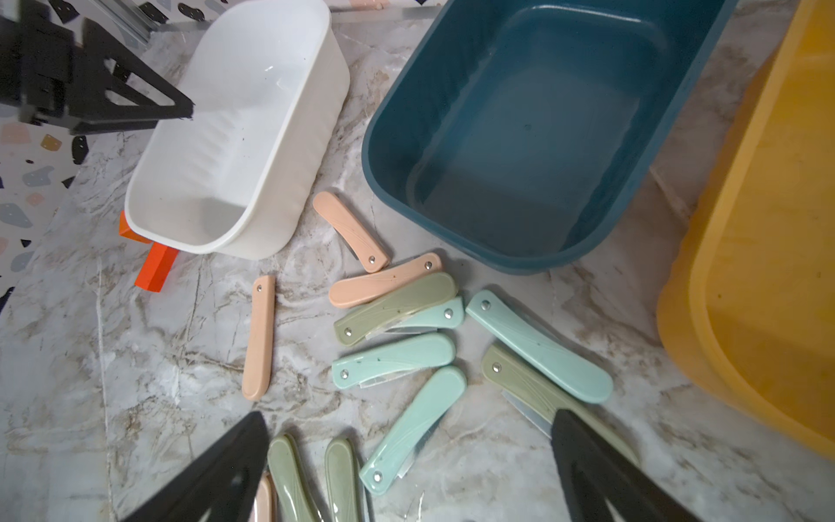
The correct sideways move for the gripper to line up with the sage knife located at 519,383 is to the right.
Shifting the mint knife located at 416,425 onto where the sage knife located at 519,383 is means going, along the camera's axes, 2.6 inches to the right, 1.2 inches up and 0.5 inches back.
